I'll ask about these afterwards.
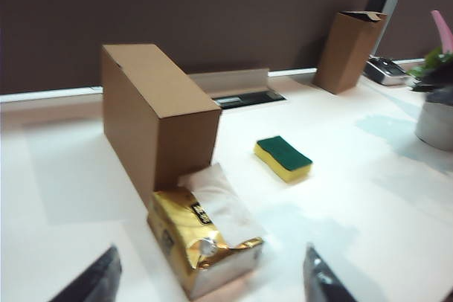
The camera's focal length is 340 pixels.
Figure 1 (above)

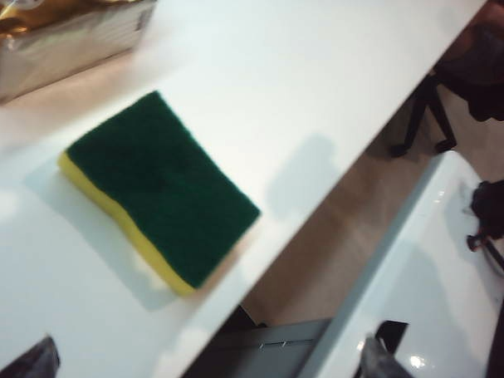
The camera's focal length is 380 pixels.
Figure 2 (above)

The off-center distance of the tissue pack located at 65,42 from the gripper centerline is 8.6 cm to the left.
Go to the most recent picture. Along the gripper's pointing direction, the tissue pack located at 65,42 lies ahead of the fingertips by 14.6 cm.
